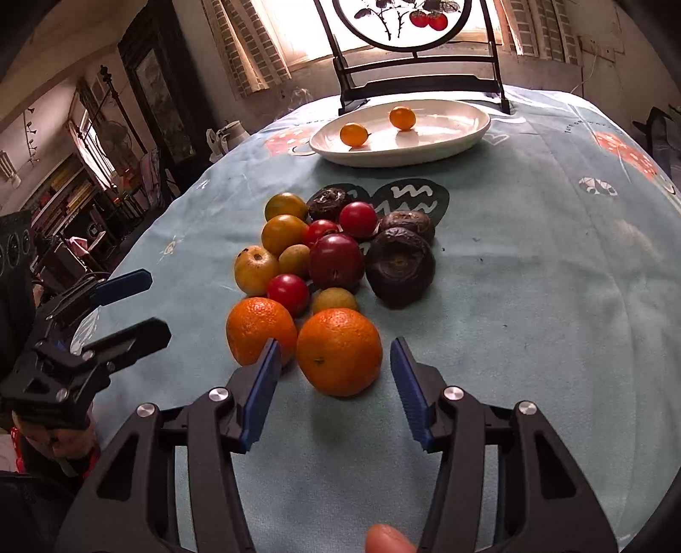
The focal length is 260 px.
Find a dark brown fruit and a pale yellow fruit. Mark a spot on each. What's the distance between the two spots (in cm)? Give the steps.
Dark brown fruit: pixel (400, 262), depth ≈ 15.5 cm
Pale yellow fruit: pixel (332, 298), depth ≈ 15.3 cm
Gap across the image ≈ 4.6 cm
Depth gap = 15.5 - 15.3 = 0.2 cm
Straight-line distance = sqrt(gap across the image^2 + depth gap^2) = sqrt(4.6^2 + 0.2^2) = 4.6 cm
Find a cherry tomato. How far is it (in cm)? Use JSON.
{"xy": [358, 219], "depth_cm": 20.2}
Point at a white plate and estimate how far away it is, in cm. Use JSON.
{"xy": [447, 127], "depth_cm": 31.1}
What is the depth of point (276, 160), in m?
0.393
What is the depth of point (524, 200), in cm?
18.0
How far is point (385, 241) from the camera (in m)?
0.160
